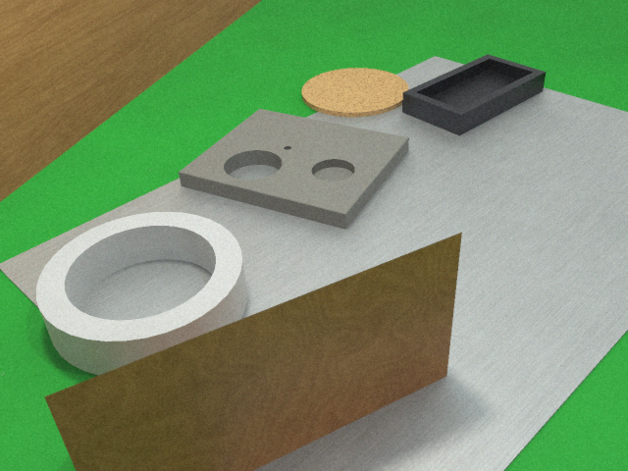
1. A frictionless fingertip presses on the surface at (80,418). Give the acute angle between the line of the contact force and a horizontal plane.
About 0°
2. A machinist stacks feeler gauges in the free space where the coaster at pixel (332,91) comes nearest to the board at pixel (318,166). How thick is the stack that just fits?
About 1.2 in
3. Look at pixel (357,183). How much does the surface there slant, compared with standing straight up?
About 90°
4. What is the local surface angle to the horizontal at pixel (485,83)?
About 0°
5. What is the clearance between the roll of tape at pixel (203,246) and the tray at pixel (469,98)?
About 8.2 in
